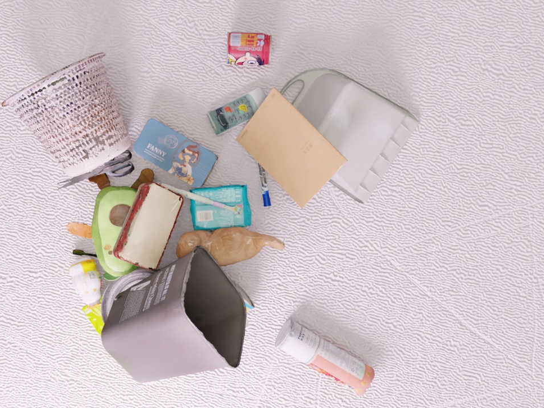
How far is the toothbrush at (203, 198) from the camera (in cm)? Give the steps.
Edge pixels: (158, 184), (240, 210)
True size parallel to the image plane ≈ 18.1 cm
Apparent size = √((240 − 158)² + (210 − 184)²) = 86 px
Focal length ≈ 520 px
Distance from the camera = focal length × true size / apparent size = 520 × 18.1 / 86 = 109.4 cm
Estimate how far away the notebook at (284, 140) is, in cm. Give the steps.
Edge pixels: (254, 114), (324, 184)
True size parallel to the image plane ≈ 20.5 cm
Apparent size = √((324 − 254)² + (184 − 114)²) = 99 px
Distance from the camera = focal length × true size / apparent size = 520 × 20.5 / 99 = 107.7 cm
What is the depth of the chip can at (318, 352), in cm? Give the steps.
Edge pixels: (279, 331), (370, 385)
True size parallel to the image plane ≈ 23.2 cm
Apparent size = √((370 − 279)² + (385 − 331)²) = 106 px
Distance from the camera = focal length × true size / apparent size = 520 × 23.2 / 106 = 113.8 cm
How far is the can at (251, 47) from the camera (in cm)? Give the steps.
Edge pixels: (227, 49), (270, 49)
True size parallel to the image plane ≈ 9.0 cm
Apparent size = 270 − 227 = 43 px
Distance from the camera = focal length × true size / apparent size = 520 × 9.0 / 43 = 108.8 cm
